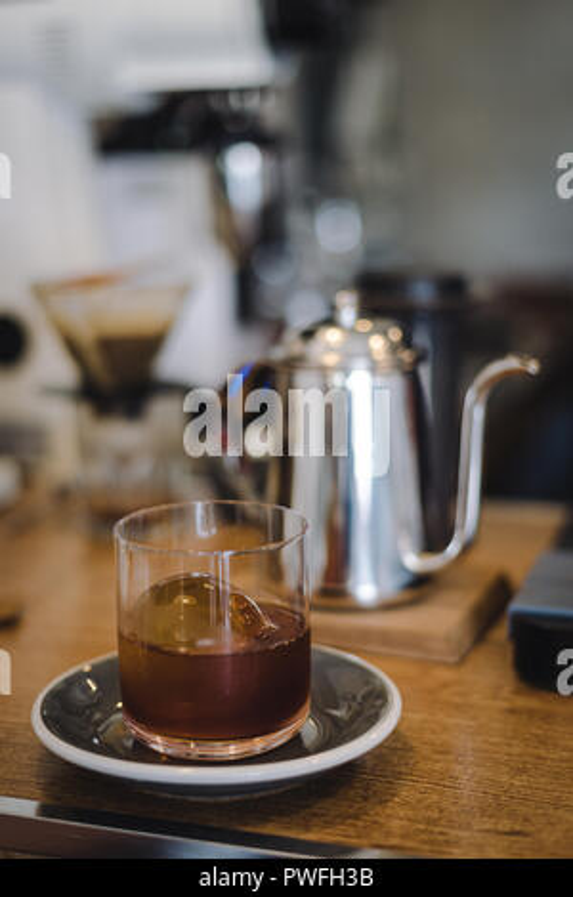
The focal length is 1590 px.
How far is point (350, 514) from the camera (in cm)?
87.3
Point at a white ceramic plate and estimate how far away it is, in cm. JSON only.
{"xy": [312, 752], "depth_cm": 71.7}
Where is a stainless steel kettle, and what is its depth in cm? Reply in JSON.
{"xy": [367, 468], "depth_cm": 87.2}
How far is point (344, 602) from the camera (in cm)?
87.9
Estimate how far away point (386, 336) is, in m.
0.889
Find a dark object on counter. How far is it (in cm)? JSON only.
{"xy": [440, 367], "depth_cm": 105.3}
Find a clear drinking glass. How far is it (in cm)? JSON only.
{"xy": [212, 626], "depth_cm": 71.2}
